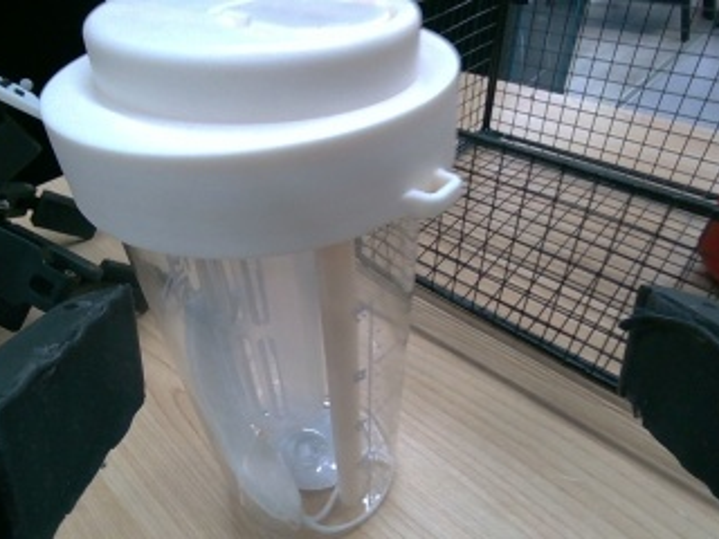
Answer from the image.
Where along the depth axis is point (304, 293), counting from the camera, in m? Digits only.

0.101

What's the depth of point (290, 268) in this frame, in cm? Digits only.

9.5

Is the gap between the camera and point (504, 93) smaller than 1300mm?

yes

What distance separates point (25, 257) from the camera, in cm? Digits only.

20.9

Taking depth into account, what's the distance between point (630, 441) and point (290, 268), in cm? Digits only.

19.2

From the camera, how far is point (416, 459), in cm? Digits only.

21.1

